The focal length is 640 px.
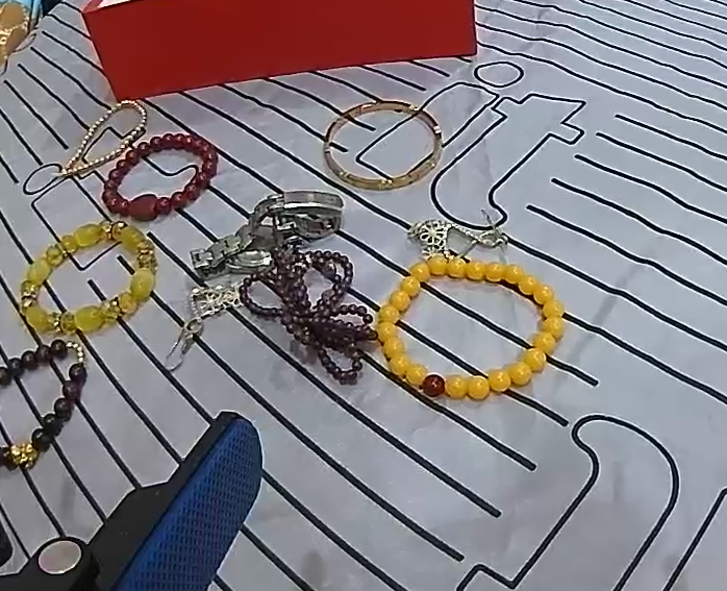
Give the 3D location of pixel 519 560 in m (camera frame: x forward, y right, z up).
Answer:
(0.175, 0.042, -0.078)

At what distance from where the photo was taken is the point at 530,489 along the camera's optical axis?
0.618 feet

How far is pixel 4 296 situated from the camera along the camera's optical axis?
290 millimetres

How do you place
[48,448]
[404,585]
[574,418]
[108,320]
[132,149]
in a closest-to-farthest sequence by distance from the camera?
[404,585] → [574,418] → [48,448] → [108,320] → [132,149]

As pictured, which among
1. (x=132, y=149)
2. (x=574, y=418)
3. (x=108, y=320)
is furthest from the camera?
(x=132, y=149)

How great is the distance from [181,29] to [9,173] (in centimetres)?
14.0

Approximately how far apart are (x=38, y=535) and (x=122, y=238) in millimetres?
140

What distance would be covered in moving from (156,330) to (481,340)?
0.434 feet

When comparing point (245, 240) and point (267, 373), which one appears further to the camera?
point (245, 240)

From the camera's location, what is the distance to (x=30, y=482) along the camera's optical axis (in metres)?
0.22

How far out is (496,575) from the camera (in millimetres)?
173

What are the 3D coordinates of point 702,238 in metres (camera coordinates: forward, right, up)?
(0.229, 0.133, 0.022)

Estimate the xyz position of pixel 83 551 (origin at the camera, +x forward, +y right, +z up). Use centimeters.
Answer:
(7.9, -4.0, -3.5)

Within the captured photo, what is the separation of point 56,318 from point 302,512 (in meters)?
0.15

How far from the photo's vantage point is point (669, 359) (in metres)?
0.20

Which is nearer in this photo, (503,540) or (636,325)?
(503,540)

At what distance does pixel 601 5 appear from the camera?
13.75 inches

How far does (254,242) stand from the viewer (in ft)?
0.88

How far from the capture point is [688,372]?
0.650ft

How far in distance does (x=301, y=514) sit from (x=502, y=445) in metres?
0.07

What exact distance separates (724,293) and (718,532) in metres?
0.09

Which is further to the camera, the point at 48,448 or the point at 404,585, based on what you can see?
the point at 48,448

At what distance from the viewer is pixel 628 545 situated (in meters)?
0.17
